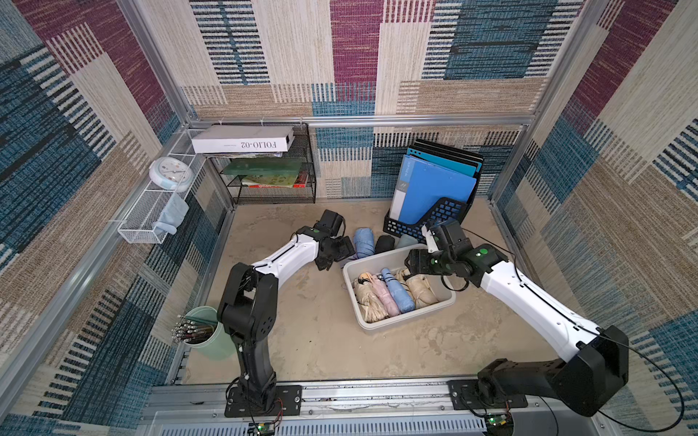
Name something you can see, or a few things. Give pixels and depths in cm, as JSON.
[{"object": "teal file folder", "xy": [469, 166], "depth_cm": 89.7}, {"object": "black folded umbrella", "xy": [385, 242], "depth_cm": 106.3}, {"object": "grey green folded umbrella", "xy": [405, 240], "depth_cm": 105.1}, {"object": "green book on shelf", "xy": [235, 166], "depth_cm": 99.4}, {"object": "white round clock", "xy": [175, 174], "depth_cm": 77.0}, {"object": "white folio box", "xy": [214, 138], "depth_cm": 81.1}]
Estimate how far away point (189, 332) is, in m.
0.69
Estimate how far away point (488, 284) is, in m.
0.54
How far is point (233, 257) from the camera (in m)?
1.05
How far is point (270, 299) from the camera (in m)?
0.50
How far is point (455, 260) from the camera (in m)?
0.60
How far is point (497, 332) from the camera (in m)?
0.86
